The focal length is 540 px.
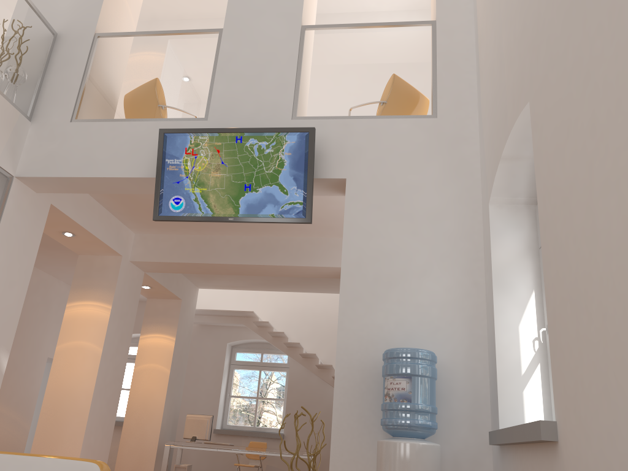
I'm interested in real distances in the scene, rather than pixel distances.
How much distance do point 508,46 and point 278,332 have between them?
7.10 meters

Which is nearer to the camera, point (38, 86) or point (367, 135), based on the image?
point (367, 135)

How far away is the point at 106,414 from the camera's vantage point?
22.6 feet

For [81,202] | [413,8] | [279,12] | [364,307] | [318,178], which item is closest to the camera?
[364,307]

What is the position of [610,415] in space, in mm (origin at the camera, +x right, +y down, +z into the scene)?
(946, 574, 1734)

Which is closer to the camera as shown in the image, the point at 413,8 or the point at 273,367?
the point at 413,8

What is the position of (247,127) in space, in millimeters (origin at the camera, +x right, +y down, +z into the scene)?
(-613, -997, 5010)

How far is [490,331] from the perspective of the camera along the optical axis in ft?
12.8

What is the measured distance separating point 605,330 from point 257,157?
131 inches

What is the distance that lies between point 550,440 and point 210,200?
325cm

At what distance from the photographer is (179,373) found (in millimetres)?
9225

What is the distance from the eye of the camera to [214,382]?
10.6m

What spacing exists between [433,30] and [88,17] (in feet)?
11.9

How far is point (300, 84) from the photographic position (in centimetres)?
514

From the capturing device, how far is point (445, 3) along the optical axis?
17.2 ft

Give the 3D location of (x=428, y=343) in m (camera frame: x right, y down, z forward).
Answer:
(0.86, 0.81, 4.08)

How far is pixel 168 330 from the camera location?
9104mm

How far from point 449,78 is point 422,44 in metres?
0.47

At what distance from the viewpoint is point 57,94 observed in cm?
546

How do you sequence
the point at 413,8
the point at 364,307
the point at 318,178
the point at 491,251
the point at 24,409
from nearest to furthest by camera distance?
the point at 491,251 < the point at 364,307 < the point at 318,178 < the point at 413,8 < the point at 24,409

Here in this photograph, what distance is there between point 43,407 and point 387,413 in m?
4.90

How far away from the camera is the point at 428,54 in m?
5.07

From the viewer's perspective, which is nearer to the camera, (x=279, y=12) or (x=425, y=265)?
(x=425, y=265)
